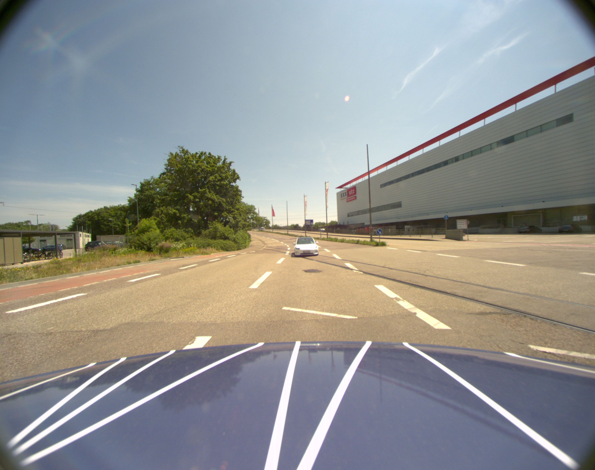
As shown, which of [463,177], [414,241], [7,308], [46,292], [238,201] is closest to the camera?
[7,308]

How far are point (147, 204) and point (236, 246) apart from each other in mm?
28879

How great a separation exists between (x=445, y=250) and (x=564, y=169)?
50.1 m

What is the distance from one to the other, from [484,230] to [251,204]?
56809mm

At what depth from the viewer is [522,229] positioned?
3973 centimetres

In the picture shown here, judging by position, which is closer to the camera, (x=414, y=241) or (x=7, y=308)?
(x=7, y=308)

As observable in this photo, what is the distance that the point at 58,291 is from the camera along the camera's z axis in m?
7.03

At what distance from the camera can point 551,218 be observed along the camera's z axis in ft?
142

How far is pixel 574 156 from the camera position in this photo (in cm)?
3927

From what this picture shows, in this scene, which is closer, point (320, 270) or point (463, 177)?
point (320, 270)

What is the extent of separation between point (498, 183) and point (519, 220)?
398 inches

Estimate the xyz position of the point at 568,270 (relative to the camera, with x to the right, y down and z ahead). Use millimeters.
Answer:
(9256, 1141, 7177)

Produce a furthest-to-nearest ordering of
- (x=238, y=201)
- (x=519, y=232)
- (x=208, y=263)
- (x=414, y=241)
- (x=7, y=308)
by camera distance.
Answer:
1. (x=519, y=232)
2. (x=238, y=201)
3. (x=414, y=241)
4. (x=208, y=263)
5. (x=7, y=308)

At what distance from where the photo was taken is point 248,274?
9.41 meters

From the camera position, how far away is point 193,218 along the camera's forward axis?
25135 mm

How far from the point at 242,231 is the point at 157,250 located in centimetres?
1070

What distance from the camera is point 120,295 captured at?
6259 millimetres

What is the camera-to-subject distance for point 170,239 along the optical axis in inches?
883

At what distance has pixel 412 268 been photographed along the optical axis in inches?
361

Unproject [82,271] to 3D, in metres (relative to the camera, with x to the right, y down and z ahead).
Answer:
(-10.82, 1.69, 10.48)

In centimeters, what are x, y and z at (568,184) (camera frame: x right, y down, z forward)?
(5179, -1013, 4015)

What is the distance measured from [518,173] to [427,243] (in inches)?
1795
